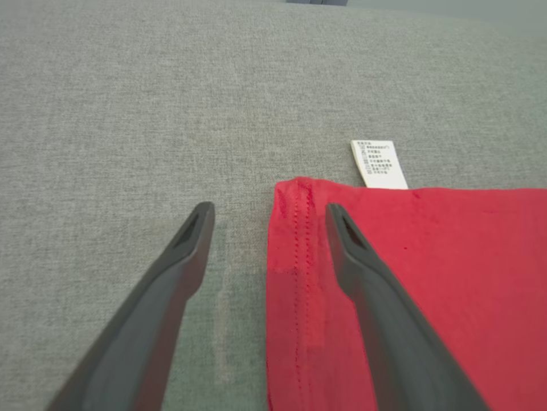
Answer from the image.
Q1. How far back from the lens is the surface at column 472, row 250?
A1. Approx. 15.1 cm

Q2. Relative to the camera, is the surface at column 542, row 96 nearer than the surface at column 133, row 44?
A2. No

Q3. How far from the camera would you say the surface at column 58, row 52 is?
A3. Approx. 15.6 cm

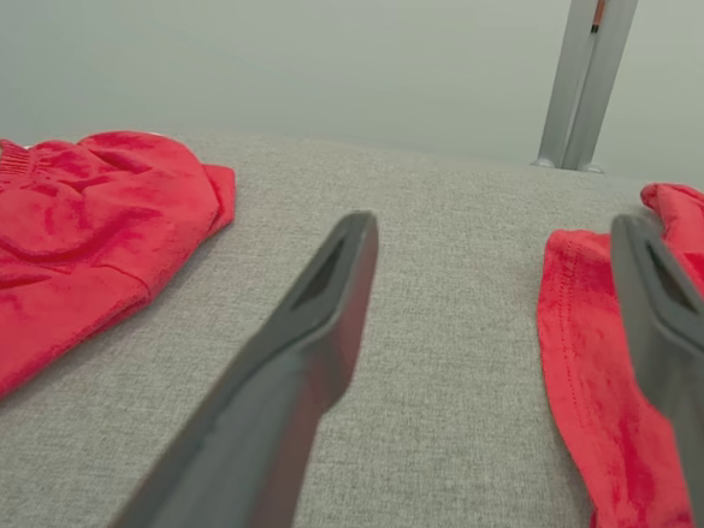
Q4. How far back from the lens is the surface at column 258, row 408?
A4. Approx. 7.3 cm

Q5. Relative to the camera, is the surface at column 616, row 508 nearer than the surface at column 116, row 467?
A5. Yes

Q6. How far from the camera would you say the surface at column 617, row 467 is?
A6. Approx. 21.8 cm

